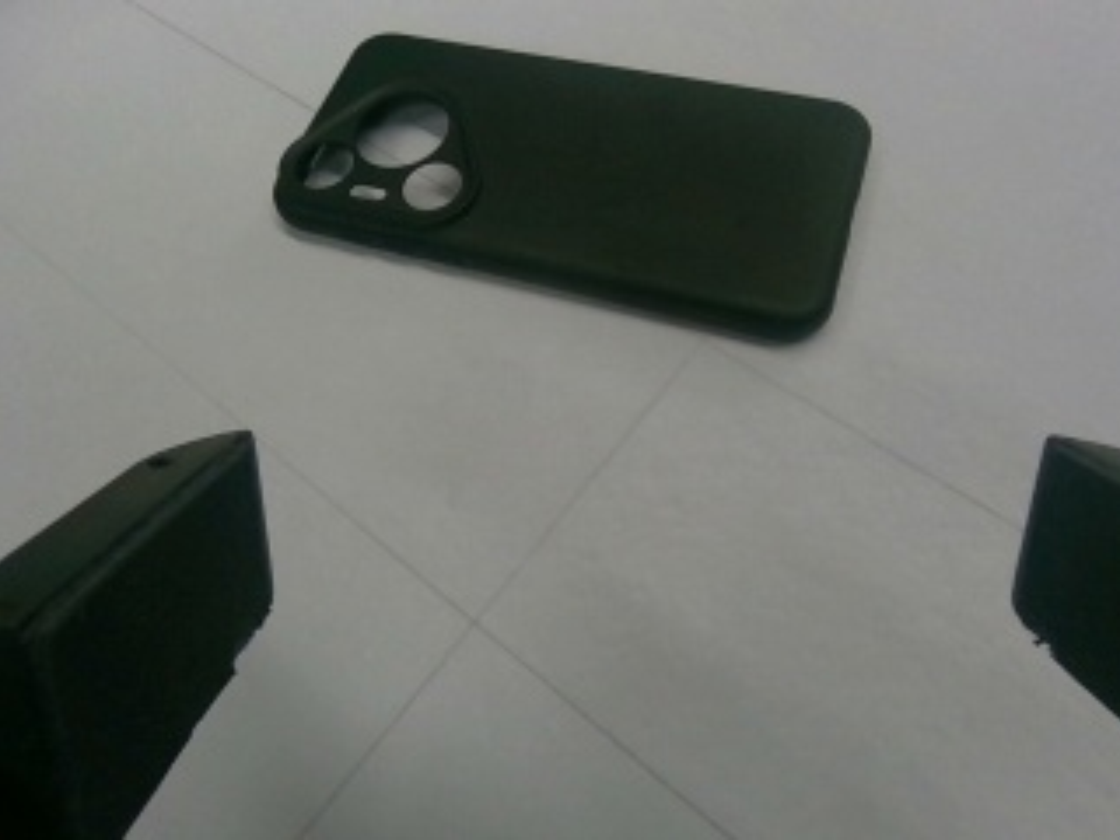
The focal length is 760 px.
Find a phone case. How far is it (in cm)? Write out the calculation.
Position in the image: (659, 190)
Edges: (320, 114), (846, 231)
Size in pixels = √((846 − 320)² + (231 − 114)²) = 539 px
Real size ≈ 16.2 cm
Depth = focal length × real size ÷ size in pixels = 760 × 16.2 ÷ 539 = 22.8 cm
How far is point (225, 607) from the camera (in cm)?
8.2
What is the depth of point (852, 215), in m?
0.206
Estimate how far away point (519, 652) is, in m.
0.175
